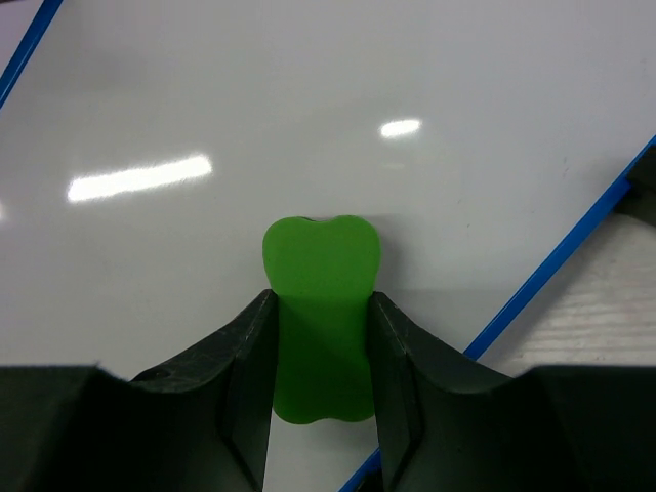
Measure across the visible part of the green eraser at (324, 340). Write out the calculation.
True span: about 6.7 cm
Opposite edges: (321, 221), (327, 417)
Apparent span = sqrt((327 - 321)^2 + (417 - 221)^2) = 196 px
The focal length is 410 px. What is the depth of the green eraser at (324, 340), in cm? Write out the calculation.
Distance = focal length * true span / apparent span = 410 * 6.7 / 196 = 14.0 cm
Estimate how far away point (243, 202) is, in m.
0.158
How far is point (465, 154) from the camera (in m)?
0.144
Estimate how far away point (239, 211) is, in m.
0.159
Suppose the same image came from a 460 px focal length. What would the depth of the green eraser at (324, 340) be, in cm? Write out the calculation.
Distance = focal length * true span / apparent span = 460 * 6.7 / 196 = 15.7 cm
